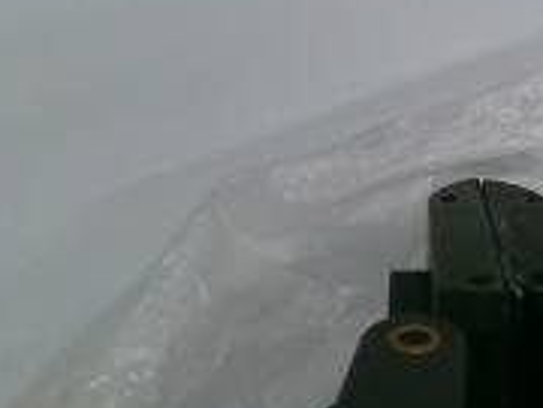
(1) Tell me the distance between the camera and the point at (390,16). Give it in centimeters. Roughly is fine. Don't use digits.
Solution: fifteen centimetres
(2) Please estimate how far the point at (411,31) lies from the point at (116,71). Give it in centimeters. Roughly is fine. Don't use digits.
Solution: six centimetres
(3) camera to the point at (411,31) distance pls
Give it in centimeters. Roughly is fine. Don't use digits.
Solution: fifteen centimetres
